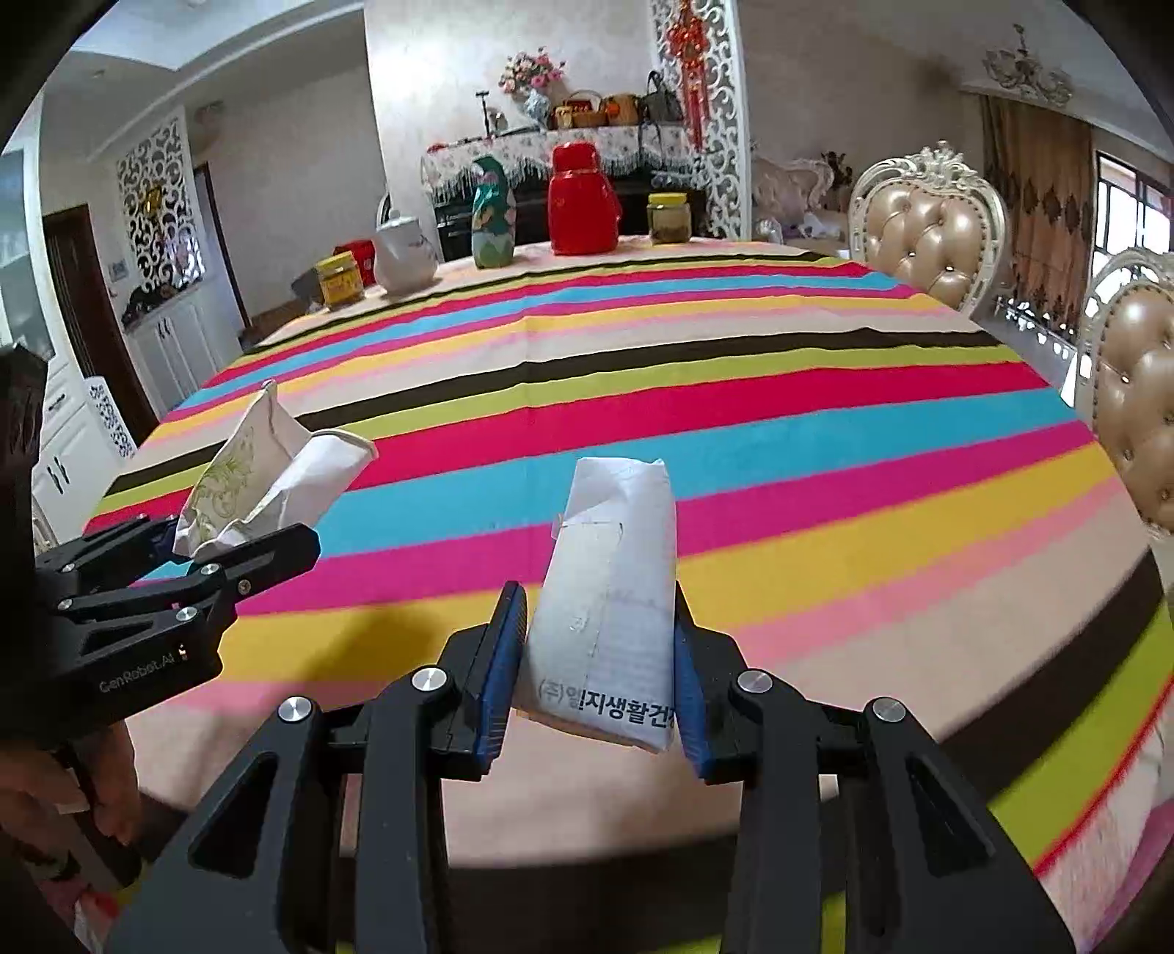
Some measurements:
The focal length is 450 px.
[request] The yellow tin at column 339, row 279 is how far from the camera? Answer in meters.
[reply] around 0.735 meters
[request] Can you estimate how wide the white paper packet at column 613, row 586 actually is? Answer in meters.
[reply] around 0.032 meters
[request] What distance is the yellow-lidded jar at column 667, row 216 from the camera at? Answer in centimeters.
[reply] around 78.6 centimeters
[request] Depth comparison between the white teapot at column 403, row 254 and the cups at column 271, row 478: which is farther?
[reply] the white teapot
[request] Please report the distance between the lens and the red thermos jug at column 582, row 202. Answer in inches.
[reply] around 29.2 inches
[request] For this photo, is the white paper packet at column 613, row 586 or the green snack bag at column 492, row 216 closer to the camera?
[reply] the white paper packet
